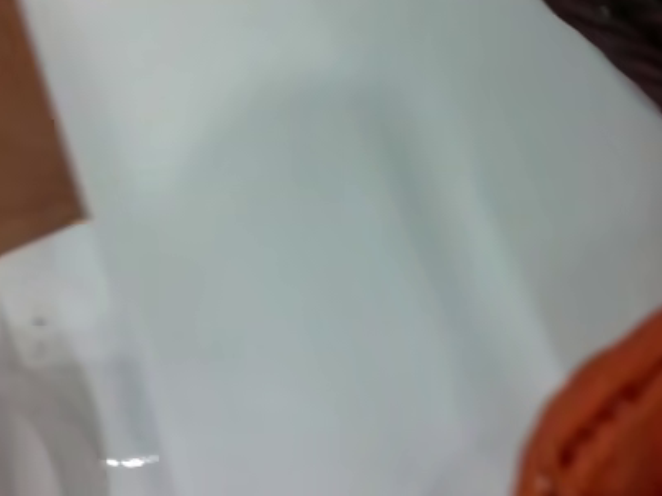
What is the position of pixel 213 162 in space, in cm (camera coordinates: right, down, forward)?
(-3.6, -2.6, 30.6)

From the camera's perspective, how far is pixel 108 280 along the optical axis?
0.316 meters

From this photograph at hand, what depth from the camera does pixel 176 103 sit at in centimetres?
31.2

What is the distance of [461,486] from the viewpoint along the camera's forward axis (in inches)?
11.17

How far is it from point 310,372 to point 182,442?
4.3 cm

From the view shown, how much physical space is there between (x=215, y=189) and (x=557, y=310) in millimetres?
109

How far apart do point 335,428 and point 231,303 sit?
4.8 cm

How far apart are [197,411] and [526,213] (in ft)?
0.372

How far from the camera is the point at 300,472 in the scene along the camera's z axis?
29.2cm

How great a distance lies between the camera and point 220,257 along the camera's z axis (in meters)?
0.303

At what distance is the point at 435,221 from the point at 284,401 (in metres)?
0.070

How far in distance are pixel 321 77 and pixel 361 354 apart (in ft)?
0.278

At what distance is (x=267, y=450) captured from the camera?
295mm

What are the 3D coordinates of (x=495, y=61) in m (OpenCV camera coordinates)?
(0.049, -0.056, 0.291)

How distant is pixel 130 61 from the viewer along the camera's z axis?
31.7 centimetres

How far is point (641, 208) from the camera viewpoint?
11.00 inches

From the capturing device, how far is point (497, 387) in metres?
0.284

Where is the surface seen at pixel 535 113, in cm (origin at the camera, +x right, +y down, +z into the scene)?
(6.0, -4.0, 28.8)
